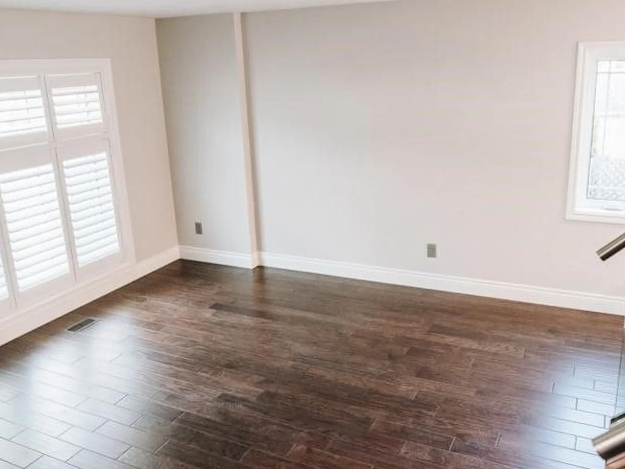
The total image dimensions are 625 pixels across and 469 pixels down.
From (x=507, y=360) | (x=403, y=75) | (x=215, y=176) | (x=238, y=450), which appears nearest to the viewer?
(x=238, y=450)

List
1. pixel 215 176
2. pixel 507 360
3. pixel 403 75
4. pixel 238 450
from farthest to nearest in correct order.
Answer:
pixel 215 176 > pixel 403 75 > pixel 507 360 > pixel 238 450

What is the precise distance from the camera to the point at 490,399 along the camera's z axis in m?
3.27

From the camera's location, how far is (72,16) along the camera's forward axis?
4452 millimetres

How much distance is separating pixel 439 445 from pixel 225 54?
3.77 metres

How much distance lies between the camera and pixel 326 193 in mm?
5098

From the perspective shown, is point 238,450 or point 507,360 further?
point 507,360

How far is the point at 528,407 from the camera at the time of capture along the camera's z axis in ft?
10.4

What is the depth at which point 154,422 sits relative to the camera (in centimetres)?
322

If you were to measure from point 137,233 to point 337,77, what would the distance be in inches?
95.7

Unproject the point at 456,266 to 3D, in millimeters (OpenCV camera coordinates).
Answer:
(1240, 270, 4748)

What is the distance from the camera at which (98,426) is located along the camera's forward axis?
3218 millimetres

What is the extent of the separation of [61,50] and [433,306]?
364 centimetres

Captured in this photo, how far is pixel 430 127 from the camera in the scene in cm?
452

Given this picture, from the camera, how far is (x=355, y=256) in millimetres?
5154

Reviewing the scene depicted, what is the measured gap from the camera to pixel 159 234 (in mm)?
5693

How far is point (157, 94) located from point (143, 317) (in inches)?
88.0

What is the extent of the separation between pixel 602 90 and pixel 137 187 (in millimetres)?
4082

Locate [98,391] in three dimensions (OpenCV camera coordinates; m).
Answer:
(-1.35, 0.99, 3.57)

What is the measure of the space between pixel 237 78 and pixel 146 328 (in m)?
2.35

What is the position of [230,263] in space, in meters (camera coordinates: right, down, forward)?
(-0.84, 0.29, 5.67)

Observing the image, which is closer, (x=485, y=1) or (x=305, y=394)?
(x=305, y=394)
